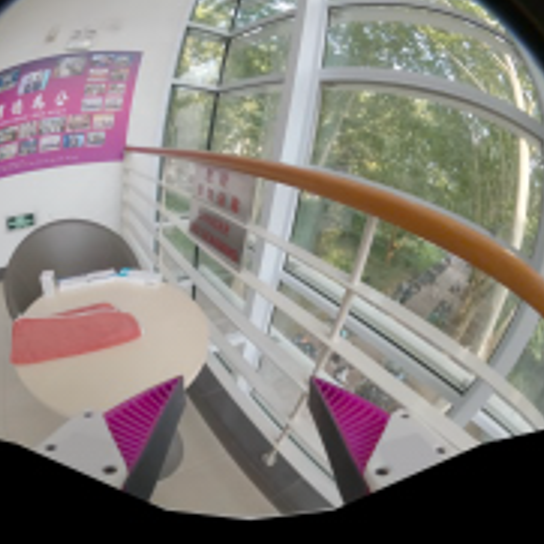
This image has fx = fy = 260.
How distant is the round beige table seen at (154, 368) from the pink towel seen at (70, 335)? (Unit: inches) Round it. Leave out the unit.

10

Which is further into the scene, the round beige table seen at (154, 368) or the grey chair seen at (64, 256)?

grey chair

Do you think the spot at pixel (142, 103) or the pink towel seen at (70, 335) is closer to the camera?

pink towel seen at (70, 335)

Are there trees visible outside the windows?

Yes, there are trees outside.

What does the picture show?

It shows a gripper's view of a small round table with a reddish cloth on it, next to a railing and large windows facing trees.

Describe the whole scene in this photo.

A gripper with two magenta-lined fingers points toward a round pale table holding a folded reddish cloth and some white items, with a grey chair behind it. A white railing with a brown handrail runs along tall windows that look out on trees. A purple poster with small photos hangs on the white wall at the left.

